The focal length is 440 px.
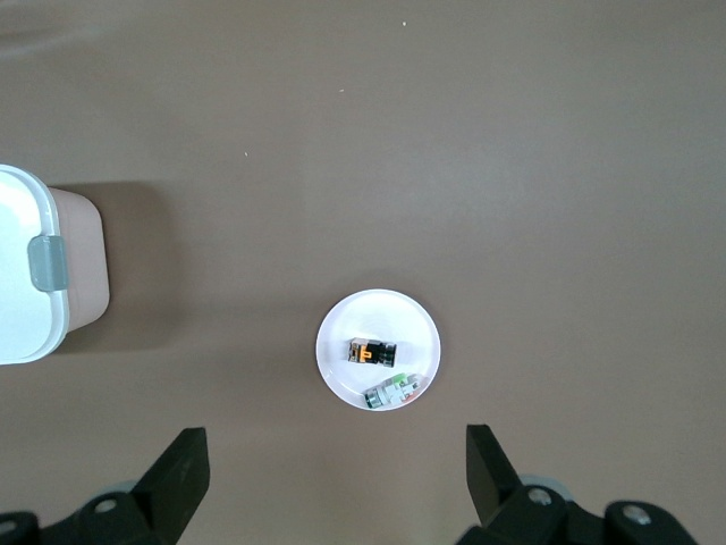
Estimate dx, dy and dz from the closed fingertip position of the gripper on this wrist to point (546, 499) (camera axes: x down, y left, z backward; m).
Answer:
(-0.007, -0.053, 0.062)

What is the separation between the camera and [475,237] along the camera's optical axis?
2.122ft

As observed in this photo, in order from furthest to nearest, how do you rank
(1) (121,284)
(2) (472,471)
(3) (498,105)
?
(1) (121,284) → (3) (498,105) → (2) (472,471)

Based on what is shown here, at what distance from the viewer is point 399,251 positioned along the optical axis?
0.652 metres

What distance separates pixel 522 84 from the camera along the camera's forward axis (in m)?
0.624

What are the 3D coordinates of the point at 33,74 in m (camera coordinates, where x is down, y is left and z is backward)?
(-0.295, 0.491, -0.644)

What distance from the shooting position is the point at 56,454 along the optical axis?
27.56 inches

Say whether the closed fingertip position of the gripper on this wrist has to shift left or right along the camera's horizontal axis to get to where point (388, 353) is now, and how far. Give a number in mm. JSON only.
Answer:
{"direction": "right", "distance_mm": 44}

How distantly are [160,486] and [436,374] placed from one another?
0.585 meters

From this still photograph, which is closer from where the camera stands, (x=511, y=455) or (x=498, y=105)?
(x=498, y=105)

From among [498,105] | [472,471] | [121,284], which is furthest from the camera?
[121,284]

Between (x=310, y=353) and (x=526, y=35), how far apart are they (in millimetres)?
559

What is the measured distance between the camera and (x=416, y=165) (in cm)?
63.9

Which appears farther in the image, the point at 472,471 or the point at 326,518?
the point at 326,518

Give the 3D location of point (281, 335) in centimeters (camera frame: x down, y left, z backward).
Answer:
(9.3, 12.7, -67.0)

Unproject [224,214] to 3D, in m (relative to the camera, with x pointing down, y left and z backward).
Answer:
(-0.090, 0.211, -0.655)

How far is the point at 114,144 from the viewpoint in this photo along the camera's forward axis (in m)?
0.650

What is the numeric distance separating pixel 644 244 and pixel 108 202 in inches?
31.57

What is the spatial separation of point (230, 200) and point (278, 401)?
31.5 centimetres

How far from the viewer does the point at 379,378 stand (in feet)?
2.190

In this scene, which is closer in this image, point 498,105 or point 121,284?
point 498,105

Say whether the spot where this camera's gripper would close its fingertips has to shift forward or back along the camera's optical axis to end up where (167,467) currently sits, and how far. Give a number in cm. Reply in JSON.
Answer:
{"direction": "back", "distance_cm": 4.2}

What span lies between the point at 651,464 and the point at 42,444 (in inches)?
37.86

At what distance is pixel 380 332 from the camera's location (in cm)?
66.3

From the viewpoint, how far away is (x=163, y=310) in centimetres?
67.1

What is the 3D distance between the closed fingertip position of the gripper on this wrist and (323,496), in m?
0.607

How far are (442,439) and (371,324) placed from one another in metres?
0.213
